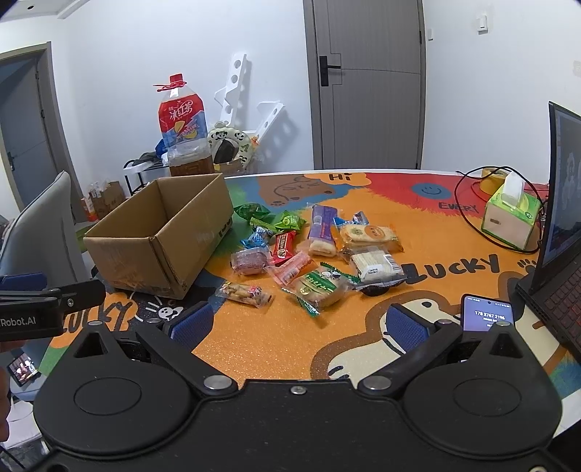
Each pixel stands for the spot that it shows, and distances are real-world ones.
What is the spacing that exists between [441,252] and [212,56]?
2.007 meters

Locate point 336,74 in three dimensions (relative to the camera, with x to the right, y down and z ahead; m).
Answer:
(0.268, -1.161, 1.643)

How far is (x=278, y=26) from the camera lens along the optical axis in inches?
57.39

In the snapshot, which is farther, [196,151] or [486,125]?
[486,125]

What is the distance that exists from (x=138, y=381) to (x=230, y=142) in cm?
177.4

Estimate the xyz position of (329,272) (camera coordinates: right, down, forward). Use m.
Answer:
(0.037, 0.039, 0.327)

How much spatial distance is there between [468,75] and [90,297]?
1.625m

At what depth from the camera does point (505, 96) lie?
0.774 metres

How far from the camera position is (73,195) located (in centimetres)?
205.9

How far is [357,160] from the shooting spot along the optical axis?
6.564ft

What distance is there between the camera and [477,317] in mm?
247

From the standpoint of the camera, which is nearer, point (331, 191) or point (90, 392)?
point (90, 392)

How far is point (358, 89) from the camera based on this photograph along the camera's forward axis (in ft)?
5.552

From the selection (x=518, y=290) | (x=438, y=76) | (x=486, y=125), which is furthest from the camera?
(x=438, y=76)

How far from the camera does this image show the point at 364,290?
0.317 meters

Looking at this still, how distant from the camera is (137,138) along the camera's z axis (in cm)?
195.7

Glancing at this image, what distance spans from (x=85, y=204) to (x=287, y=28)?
244.5 centimetres

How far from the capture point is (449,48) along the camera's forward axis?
3.655ft

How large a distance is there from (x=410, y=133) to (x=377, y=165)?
374mm

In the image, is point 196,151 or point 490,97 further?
point 490,97

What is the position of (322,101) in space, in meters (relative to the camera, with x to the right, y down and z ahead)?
(0.177, -0.992, 1.760)

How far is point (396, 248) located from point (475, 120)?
1196 millimetres

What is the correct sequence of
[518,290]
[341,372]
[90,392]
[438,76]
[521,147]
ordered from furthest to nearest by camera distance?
[438,76] → [521,147] → [518,290] → [341,372] → [90,392]
